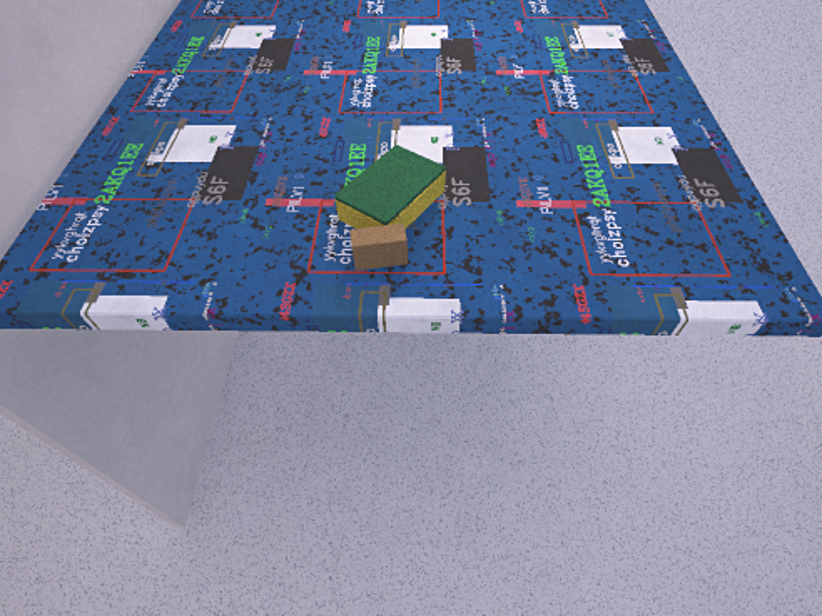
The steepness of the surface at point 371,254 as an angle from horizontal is 90°.
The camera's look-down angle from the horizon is 54°.
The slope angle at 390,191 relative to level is 0°.
